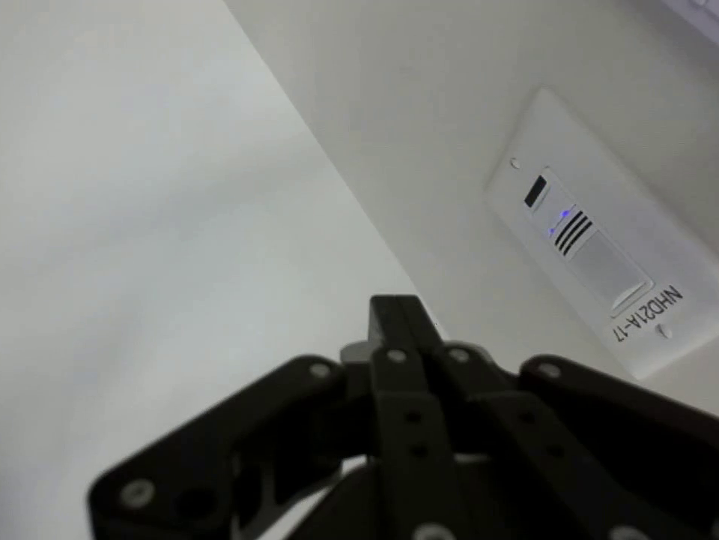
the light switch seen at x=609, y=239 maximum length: 0.115 m
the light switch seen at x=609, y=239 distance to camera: 0.226 m
